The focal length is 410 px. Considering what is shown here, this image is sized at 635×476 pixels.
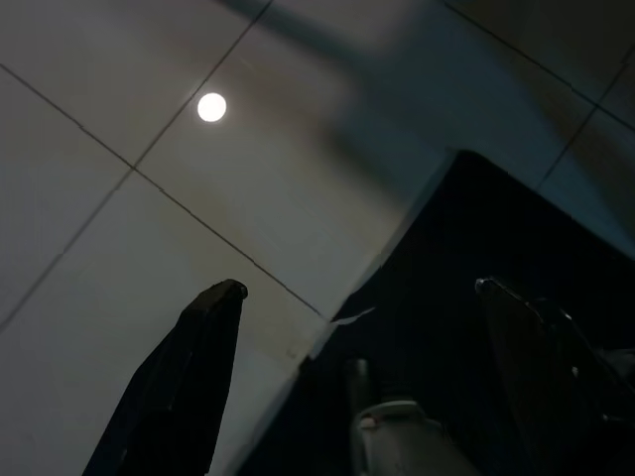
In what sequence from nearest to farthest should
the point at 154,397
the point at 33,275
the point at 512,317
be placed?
the point at 154,397 < the point at 512,317 < the point at 33,275

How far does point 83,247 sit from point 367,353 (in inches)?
19.21

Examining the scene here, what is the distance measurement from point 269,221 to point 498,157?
0.41m

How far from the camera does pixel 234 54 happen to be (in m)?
0.73

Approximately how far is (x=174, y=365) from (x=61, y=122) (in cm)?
77.1

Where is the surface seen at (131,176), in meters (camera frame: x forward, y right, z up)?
(0.667, -0.311, 0.100)

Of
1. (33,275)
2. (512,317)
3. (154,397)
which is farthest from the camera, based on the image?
(33,275)

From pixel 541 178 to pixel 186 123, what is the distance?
0.62 metres

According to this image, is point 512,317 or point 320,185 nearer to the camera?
point 512,317

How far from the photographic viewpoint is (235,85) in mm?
728

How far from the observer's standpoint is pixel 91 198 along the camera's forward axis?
0.67 meters

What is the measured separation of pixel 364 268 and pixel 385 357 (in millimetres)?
147

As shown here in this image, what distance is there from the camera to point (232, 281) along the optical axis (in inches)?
4.30

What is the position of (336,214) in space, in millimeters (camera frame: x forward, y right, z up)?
(691, 27, 38)

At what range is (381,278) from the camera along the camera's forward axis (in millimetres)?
677

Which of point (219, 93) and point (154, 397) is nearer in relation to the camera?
point (154, 397)

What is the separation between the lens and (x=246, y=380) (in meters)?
0.65

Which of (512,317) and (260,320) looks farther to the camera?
(260,320)

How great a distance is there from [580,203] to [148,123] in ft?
2.45

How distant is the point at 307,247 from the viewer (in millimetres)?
685

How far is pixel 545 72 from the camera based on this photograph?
29.09 inches

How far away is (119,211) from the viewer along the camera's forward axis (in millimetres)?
660

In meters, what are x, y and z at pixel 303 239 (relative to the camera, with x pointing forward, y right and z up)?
(0.686, -0.030, -0.004)
